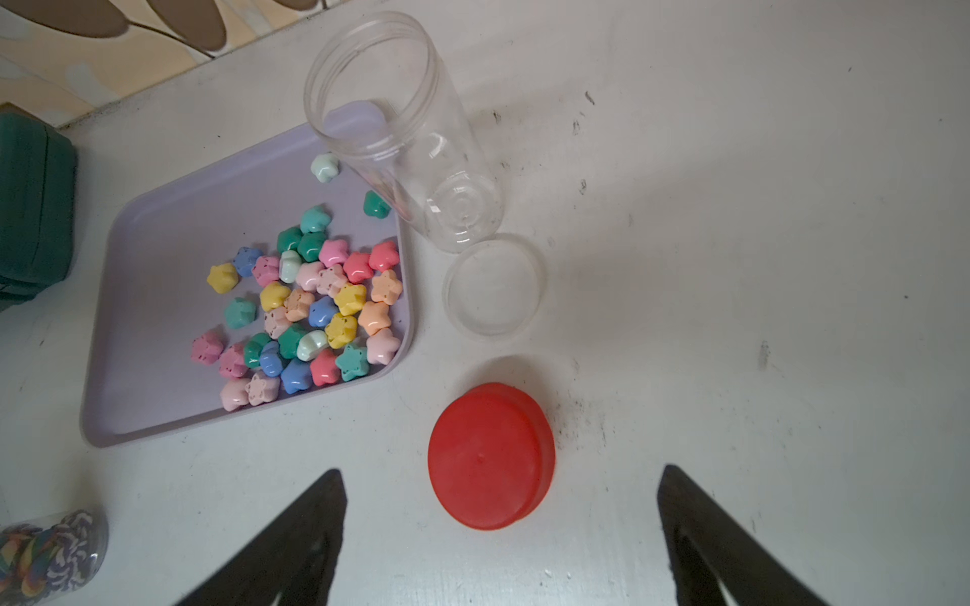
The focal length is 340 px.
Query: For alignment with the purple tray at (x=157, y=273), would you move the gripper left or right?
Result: left
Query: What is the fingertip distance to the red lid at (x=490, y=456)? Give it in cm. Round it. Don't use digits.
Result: nine centimetres
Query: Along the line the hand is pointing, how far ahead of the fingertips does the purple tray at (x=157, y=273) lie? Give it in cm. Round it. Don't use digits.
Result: twenty-three centimetres
